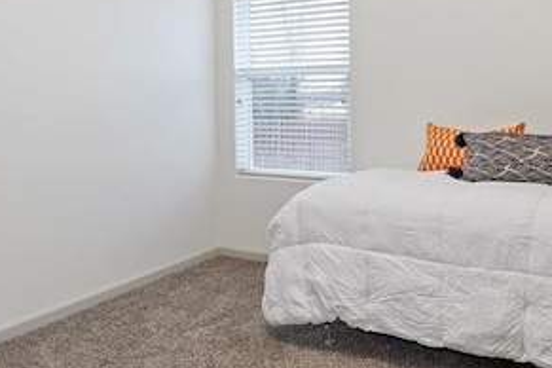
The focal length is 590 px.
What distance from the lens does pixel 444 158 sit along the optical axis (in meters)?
3.10

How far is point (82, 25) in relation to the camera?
2988 mm

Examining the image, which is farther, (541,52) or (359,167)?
(359,167)

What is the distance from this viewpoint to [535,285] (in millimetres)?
2146

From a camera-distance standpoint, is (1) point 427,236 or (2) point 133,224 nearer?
(1) point 427,236

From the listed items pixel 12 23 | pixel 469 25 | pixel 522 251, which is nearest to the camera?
pixel 522 251

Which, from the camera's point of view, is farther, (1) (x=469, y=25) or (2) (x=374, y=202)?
(1) (x=469, y=25)

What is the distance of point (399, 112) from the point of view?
3427 mm

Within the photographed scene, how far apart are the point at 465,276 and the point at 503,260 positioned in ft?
0.51

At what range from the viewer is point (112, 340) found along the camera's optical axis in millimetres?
2742

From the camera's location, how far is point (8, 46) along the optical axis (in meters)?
2.64

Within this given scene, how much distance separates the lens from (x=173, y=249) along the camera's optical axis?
3.76 m

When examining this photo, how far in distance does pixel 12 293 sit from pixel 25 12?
130cm

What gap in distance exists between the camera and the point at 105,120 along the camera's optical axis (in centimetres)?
318

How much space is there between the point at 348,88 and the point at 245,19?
899 millimetres

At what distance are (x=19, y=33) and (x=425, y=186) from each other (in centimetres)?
198

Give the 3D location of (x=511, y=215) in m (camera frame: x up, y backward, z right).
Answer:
(-0.11, -2.20, 0.87)

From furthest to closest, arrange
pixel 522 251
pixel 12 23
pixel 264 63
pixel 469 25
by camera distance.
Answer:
pixel 264 63, pixel 469 25, pixel 12 23, pixel 522 251

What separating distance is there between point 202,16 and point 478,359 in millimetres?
2608

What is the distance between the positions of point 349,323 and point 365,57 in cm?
163

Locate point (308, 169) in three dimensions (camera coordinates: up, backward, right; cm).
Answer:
(11, -383, 21)

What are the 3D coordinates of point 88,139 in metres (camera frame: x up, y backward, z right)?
(0.24, -3.10, -0.98)

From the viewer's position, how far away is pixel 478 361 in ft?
8.18
